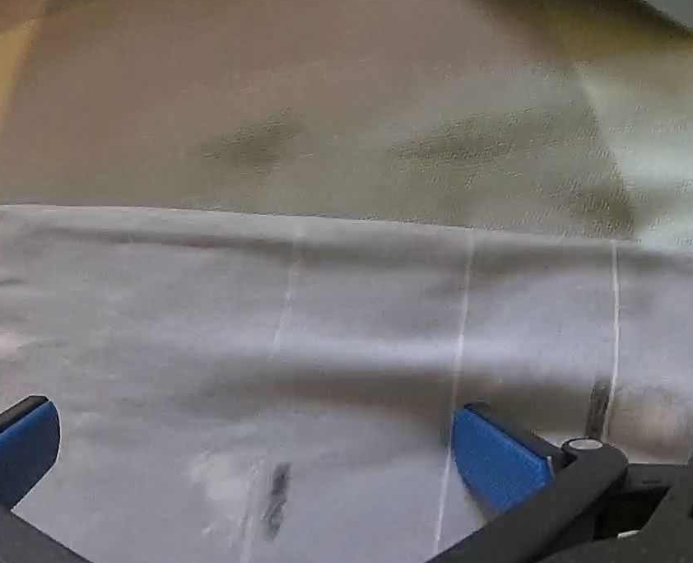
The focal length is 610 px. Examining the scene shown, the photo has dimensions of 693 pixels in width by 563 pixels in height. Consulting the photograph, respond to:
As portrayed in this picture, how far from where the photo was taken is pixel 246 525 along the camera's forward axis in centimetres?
14.4

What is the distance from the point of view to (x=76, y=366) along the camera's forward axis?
0.572 feet

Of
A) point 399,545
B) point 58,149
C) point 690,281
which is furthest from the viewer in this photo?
point 58,149

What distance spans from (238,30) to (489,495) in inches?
8.18

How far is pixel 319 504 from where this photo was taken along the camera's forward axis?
14.5 cm

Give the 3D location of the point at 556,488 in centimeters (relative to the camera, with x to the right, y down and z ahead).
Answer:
(3.0, 2.9, 7.9)

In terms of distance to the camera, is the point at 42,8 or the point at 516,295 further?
the point at 42,8

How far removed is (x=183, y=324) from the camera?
0.575ft

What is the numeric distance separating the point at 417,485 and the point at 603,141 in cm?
12.5

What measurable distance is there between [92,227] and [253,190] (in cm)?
5.8

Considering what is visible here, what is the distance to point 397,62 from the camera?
8.52 inches

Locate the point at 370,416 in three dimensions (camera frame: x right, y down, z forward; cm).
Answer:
(0.7, 3.4, 15.4)

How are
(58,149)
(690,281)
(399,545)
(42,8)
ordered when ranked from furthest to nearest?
(42,8) → (58,149) → (690,281) → (399,545)

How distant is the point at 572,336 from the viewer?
154 mm

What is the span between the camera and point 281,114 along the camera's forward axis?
8.33 inches

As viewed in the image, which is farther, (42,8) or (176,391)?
(42,8)

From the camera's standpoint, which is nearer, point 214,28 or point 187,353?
point 187,353

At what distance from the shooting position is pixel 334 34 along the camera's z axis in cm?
23.0

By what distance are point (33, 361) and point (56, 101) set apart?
0.13 meters

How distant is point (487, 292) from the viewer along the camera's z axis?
0.17 meters

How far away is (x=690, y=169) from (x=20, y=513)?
0.23 metres

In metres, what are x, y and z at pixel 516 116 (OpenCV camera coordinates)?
(0.058, -0.055, 0.197)

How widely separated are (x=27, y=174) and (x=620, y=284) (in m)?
0.22
